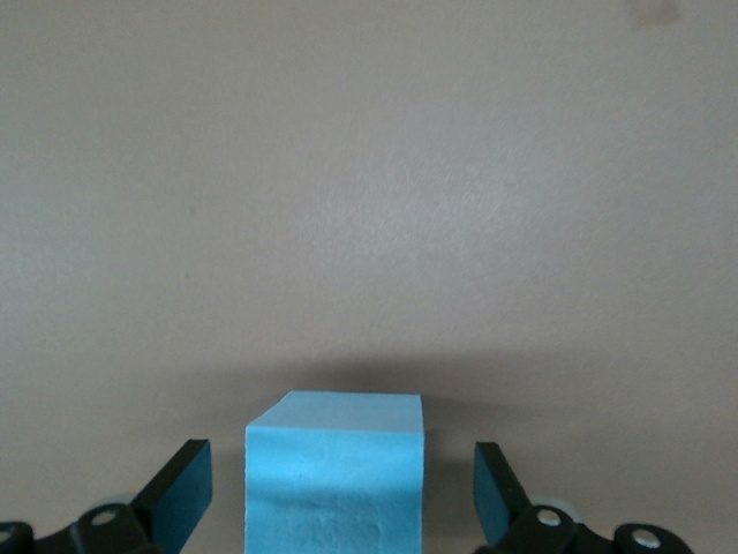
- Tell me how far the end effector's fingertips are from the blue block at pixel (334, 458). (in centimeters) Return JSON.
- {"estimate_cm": 2.5}
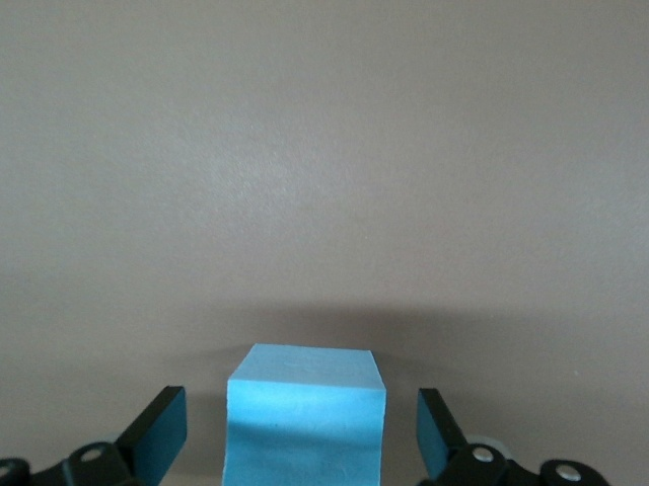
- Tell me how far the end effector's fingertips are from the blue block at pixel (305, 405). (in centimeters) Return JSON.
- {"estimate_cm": 2.2}
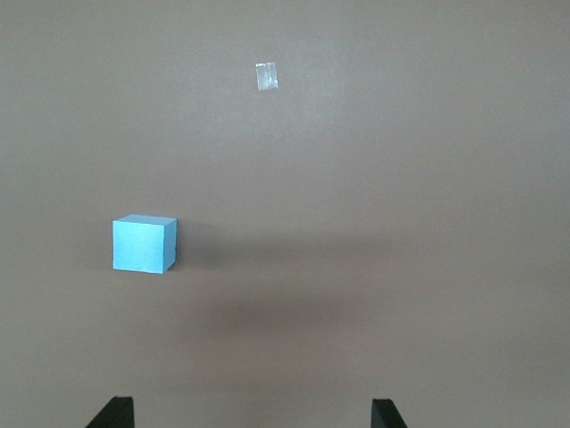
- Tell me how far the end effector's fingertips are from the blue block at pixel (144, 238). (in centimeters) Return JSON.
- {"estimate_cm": 35.7}
